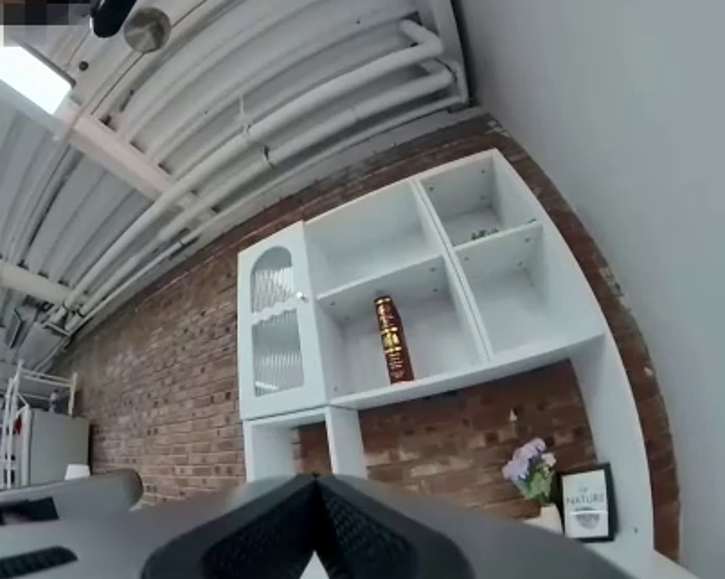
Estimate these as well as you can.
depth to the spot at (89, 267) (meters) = 1.9
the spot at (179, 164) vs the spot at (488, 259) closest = spot at (488, 259)
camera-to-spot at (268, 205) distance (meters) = 1.6
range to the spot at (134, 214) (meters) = 1.7
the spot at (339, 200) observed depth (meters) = 1.4
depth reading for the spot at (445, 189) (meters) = 0.9
